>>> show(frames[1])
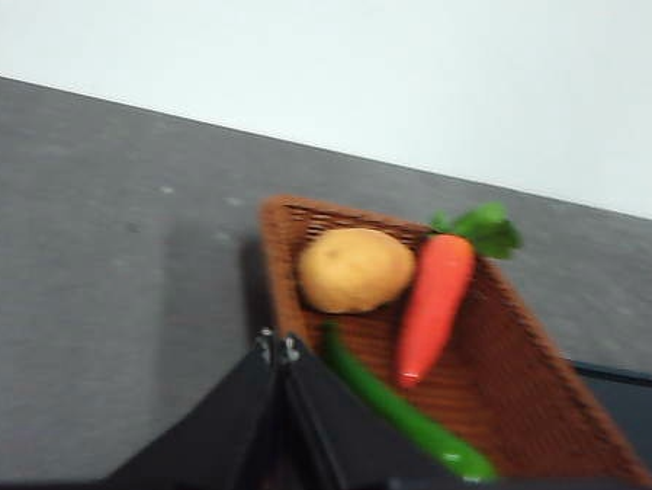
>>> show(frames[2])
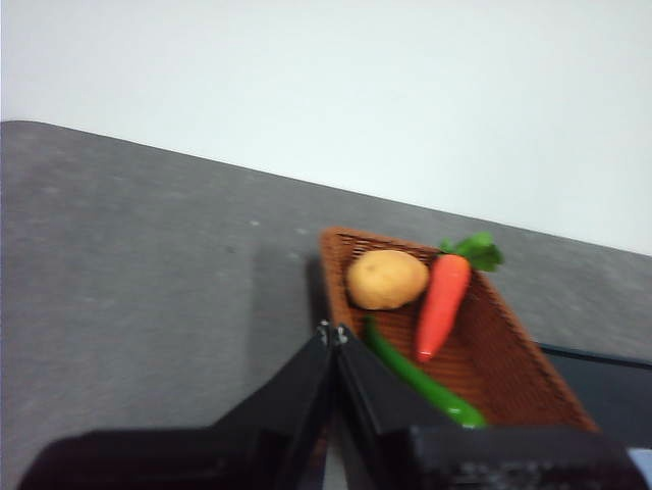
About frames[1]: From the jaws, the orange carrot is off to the right as seen in the photo.
